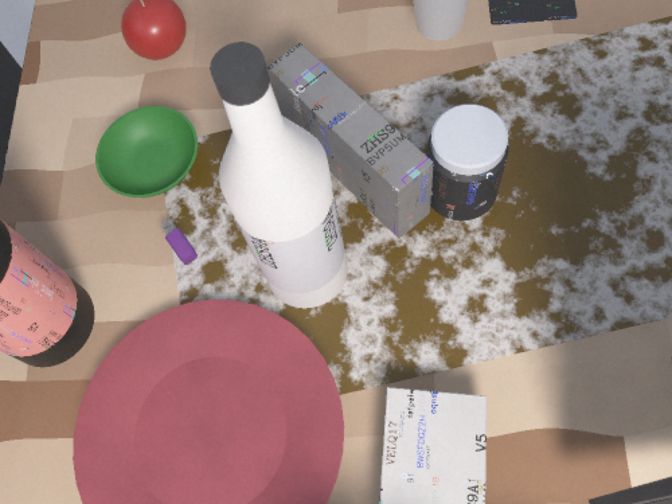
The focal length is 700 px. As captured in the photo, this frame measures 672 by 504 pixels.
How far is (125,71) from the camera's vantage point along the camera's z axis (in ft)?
2.502

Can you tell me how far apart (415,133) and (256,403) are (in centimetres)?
30.3

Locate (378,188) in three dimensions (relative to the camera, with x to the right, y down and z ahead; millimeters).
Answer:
(35, -54, 604)

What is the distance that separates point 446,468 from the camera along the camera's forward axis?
528 mm

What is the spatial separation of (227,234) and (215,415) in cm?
17.3

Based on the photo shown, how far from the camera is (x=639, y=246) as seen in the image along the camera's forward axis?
633 millimetres

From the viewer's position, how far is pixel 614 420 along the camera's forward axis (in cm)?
58.0

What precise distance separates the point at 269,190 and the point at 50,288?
0.237 m

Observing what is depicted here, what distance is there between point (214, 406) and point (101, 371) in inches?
4.19

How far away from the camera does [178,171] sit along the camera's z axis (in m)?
0.699

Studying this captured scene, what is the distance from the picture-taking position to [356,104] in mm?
603

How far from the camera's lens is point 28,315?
548 millimetres

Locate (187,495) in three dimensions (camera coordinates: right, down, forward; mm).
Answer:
(-124, 202, 578)

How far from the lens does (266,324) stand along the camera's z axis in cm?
61.9

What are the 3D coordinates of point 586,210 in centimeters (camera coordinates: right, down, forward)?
(22.5, -3.8, 65.1)

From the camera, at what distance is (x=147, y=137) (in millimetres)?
717
